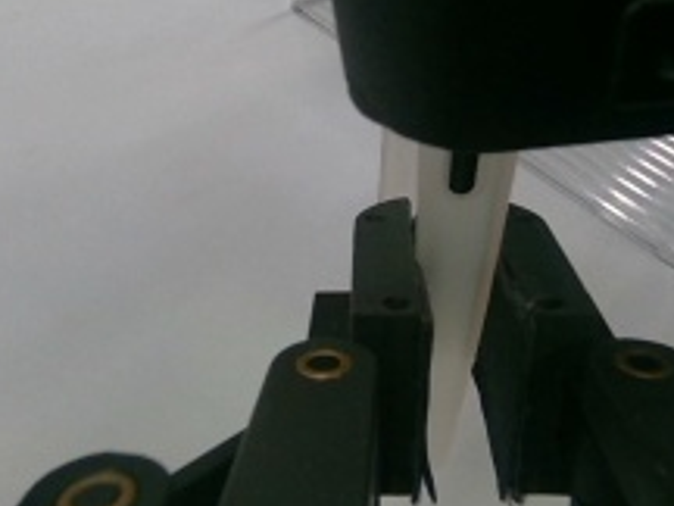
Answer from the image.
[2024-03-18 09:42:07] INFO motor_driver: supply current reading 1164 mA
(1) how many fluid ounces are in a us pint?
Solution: there are 16 us fluid ounces in a us pint.
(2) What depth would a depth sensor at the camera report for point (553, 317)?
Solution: 3.0 inches or so.
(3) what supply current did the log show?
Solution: 1164 mA
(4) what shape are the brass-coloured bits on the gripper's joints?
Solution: round, like rings
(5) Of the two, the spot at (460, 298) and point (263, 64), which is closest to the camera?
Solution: The spot at (460, 298), it seems.
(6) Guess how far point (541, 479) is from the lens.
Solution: 3.3 inches, roughly.
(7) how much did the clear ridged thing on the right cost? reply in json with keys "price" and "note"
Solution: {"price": null, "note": "can't tell the price from a photo"}
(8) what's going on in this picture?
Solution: a black robot gripper has its jaws around a pale, tapered piece hanging below a black part, over a whitish surface with something clear and ridged off to the right.
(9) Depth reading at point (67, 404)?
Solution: About 8.0 inches from the camera.
